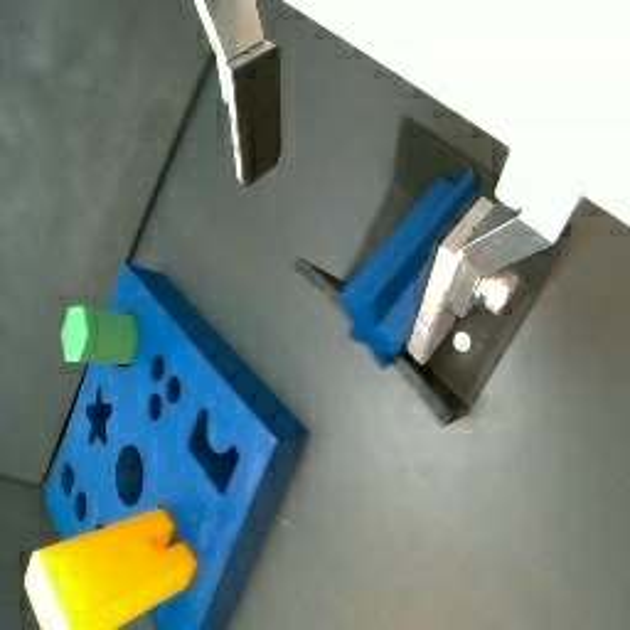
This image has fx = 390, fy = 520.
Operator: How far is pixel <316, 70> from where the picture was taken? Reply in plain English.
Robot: Pixel <316, 70> sits 13.9 in from the camera.
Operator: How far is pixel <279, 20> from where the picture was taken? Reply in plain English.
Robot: Pixel <279, 20> sits 15.0 in from the camera.
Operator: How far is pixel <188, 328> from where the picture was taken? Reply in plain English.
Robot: Pixel <188, 328> sits 13.8 in from the camera.
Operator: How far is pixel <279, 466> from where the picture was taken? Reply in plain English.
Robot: Pixel <279, 466> sits 11.9 in from the camera.
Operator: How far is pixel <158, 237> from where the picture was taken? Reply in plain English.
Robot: Pixel <158, 237> sits 17.4 in from the camera.
